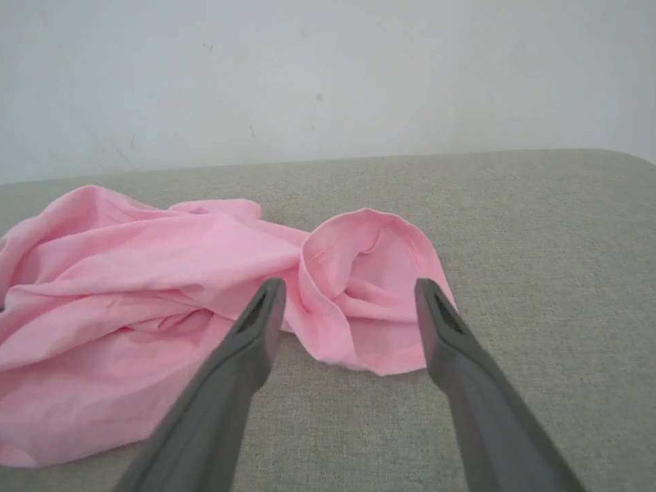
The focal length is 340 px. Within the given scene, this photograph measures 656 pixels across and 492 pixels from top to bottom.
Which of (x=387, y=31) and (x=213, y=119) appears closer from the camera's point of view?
(x=387, y=31)

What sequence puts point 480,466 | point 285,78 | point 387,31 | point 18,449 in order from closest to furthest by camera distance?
point 480,466
point 18,449
point 387,31
point 285,78

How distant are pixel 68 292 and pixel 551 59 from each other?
610mm

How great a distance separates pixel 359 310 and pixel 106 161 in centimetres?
67.1

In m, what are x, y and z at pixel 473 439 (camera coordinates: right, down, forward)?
(0.029, 0.038, 0.064)

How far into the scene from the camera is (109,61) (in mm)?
538

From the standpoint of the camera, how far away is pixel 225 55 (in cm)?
51.1

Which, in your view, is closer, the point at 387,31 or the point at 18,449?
the point at 18,449

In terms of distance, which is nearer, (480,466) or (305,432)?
(480,466)

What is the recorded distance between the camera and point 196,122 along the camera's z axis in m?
0.590

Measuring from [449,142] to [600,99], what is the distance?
23.3 centimetres

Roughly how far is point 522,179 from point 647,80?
33.3cm

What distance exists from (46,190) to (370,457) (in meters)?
0.540

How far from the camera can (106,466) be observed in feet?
0.573

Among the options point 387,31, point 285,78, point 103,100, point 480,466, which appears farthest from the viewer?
point 103,100

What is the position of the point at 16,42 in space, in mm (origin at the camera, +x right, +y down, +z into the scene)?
(-493, -321, 533)

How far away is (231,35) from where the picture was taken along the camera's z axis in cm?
49.2

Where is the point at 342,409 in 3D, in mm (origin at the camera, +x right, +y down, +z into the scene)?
(8, 90, 186)

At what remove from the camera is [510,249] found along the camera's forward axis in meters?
0.260

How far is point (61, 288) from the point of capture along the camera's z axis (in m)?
0.192

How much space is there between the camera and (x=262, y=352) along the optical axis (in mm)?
84

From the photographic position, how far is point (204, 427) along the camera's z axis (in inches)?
2.52

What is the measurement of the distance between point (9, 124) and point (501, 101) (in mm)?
868
